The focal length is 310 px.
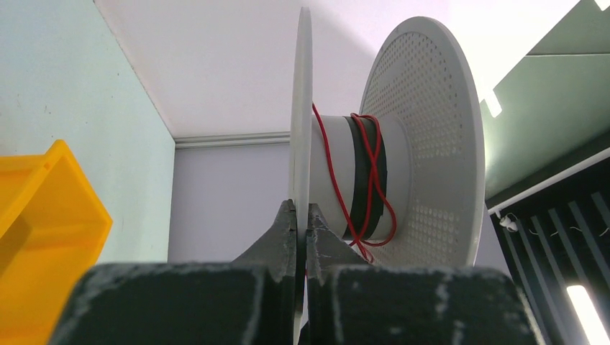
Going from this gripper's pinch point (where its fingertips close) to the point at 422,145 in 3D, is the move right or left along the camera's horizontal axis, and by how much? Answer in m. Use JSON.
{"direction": "right", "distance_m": 0.060}

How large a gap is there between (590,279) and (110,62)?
8.069ft

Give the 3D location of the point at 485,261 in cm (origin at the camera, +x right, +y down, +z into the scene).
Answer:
(51.3, 25.6, 88.6)

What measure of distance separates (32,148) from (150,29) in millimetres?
348

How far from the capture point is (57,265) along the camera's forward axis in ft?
0.98

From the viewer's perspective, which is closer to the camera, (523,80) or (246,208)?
(246,208)

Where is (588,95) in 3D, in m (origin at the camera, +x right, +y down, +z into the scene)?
(1.193, -0.326, 1.299)

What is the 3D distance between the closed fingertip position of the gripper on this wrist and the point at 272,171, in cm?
81.3

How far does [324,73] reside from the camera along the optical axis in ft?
2.50

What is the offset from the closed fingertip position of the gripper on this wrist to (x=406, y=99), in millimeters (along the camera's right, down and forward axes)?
(57, -60, 23)

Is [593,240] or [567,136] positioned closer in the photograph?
[567,136]

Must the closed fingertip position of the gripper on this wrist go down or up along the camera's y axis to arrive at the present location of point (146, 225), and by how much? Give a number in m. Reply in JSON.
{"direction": "down", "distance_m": 0.092}

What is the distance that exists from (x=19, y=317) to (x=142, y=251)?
370mm

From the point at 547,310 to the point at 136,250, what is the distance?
2510 mm

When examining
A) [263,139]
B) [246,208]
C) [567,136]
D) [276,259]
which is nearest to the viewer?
[276,259]

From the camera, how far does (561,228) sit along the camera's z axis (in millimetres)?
1914

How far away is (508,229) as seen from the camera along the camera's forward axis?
235.6 cm

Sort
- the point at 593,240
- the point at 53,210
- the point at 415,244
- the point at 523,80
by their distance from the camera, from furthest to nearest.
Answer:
the point at 593,240
the point at 523,80
the point at 53,210
the point at 415,244

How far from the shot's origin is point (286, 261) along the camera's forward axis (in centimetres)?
8.2

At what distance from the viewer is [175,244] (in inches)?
32.59

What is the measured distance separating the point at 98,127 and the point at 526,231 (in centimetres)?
260.8

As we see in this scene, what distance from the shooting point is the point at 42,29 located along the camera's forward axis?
1.226 feet

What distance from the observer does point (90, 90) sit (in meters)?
0.47

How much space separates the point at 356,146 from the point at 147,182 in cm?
61.8

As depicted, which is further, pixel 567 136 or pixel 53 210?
pixel 567 136

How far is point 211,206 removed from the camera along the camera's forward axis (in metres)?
0.89

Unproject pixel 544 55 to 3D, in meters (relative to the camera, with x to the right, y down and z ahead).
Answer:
(0.832, -0.411, 1.075)
